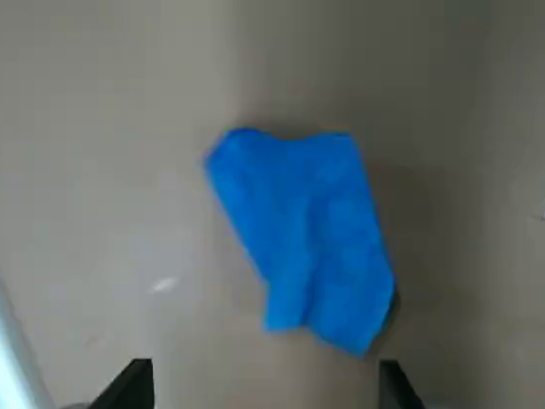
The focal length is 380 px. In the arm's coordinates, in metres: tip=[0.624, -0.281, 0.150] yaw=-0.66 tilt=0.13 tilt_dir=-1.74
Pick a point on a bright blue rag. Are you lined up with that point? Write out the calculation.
Bright blue rag: at (297, 197)
Where the gripper would land: (269, 266)
Offset right in the picture ≈ 0.021 m
Offset up in the picture ≈ 0.052 m
Picture right, in the arm's axes = (cos(yaw), sin(yaw)) = (cos(-0.66), sin(-0.66)) = (0.790, -0.613)
Picture up, in the arm's axes = (-sin(yaw), cos(yaw)) = (0.613, 0.790)
Move = offset right × picture right + offset up × picture up = 0.021 × (0.790, -0.613) + 0.052 × (0.613, 0.790) = (0.048, 0.028) m
Target = tip + move = (0.624, -0.281) + (0.048, 0.028) = (0.672, -0.253) m
Distance to move = √(0.048² + 0.028²) = 0.056 m
Lined up (within 0.02 m)? 0.056 ≥ 0.02, so no
